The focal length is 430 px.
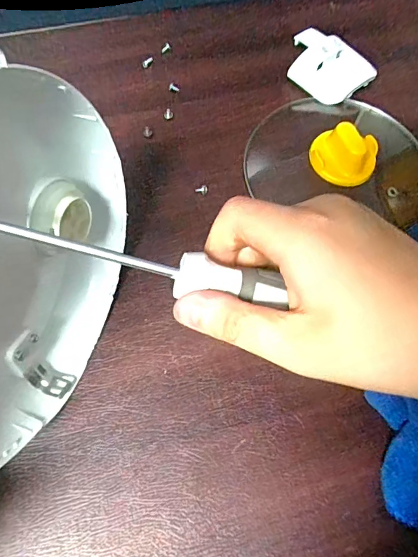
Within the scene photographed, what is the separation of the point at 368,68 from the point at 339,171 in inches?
5.66

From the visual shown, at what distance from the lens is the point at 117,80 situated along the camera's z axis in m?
0.43

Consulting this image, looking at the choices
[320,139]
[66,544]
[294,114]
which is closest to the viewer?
[66,544]

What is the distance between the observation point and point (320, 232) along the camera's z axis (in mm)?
161

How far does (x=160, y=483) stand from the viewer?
28.5 cm

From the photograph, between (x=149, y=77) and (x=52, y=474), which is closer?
(x=52, y=474)

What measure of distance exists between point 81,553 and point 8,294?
16.8 centimetres

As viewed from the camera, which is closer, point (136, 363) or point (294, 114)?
point (136, 363)

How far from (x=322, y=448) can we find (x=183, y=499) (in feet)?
0.33

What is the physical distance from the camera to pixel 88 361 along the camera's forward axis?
0.31m

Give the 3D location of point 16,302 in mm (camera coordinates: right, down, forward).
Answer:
(-128, 16, 288)

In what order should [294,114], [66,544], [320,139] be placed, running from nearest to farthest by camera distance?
1. [66,544]
2. [320,139]
3. [294,114]

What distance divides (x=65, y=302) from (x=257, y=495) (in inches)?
7.31

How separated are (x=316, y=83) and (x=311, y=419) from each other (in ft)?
1.01

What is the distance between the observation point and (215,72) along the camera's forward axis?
0.43m

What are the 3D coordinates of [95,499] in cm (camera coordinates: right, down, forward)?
(-7.4, 14.2, 28.1)

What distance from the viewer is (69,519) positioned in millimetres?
276

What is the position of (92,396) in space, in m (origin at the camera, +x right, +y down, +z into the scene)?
(-0.081, 0.083, 0.304)

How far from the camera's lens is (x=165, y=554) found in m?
0.27

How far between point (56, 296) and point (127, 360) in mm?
69

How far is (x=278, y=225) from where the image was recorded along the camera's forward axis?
0.17 metres

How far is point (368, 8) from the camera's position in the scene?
562 mm

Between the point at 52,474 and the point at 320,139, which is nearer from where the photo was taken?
the point at 52,474
